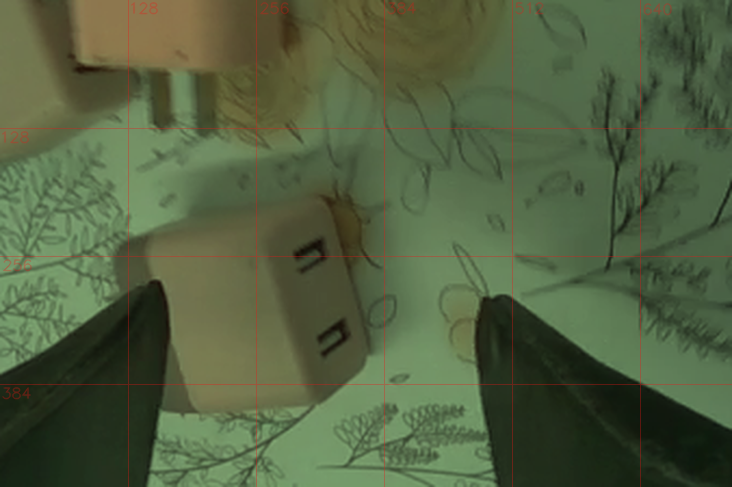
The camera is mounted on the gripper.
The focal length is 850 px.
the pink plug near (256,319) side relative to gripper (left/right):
Left.
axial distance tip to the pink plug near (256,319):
0.9 cm.
